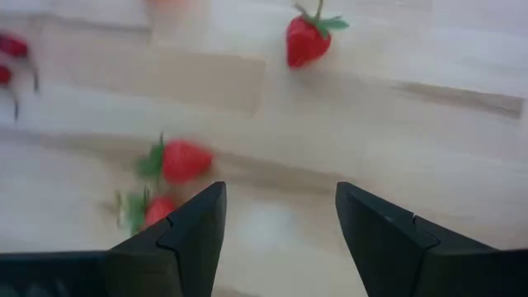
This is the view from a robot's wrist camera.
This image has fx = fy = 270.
A vertical partition drawn in the image halfway between the strawberry located at column 308, row 37 and the red fruit located at column 187, row 159 splits the picture in two. Which part holds the strawberry located at column 308, row 37: right or left? Answer: Right
Scanning the picture left to right like English text, which would you reach first, the red fruit located at column 187, row 159 or the strawberry located at column 308, row 37? Answer: The red fruit
